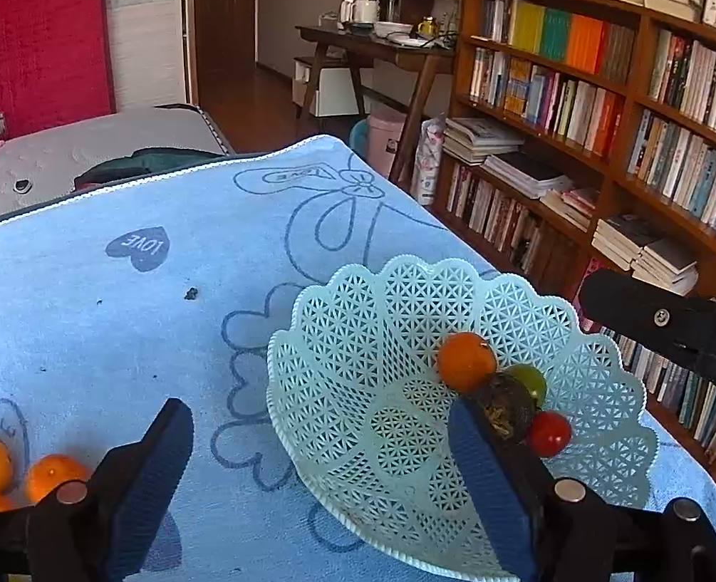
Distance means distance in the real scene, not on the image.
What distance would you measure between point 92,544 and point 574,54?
5.305 ft

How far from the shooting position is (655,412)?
1174mm

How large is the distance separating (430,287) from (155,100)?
10.791 feet

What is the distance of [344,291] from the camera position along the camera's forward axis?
27.0 centimetres

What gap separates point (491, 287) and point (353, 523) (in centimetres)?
20.3

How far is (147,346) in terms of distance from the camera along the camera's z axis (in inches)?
11.14

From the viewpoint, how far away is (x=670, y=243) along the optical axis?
1119mm

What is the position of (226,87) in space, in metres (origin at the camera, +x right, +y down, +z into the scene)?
(-1.236, -1.959, 3.765)

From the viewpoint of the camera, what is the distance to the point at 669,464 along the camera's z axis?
236 mm

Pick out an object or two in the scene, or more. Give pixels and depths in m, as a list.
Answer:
- pale green lattice basket [375,360]: 0.277 m
- tall bookcase [682,125]: 0.929 m
- small red fruit [550,433]: 0.225 m
- dark rough fruit [504,408]: 0.224 m
- small green fruit [530,382]: 0.244 m
- blue towel-covered table [97,318]: 0.296 m

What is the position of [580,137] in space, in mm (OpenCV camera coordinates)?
(761, -512, 1282)

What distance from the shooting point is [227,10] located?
4.345m

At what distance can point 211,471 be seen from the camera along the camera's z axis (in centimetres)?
22.0

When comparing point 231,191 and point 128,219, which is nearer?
point 128,219

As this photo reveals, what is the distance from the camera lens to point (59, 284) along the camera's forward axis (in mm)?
320

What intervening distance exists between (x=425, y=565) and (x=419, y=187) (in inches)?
78.01

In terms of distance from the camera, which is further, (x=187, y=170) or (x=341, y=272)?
(x=187, y=170)

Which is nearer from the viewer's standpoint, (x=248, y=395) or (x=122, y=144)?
(x=248, y=395)
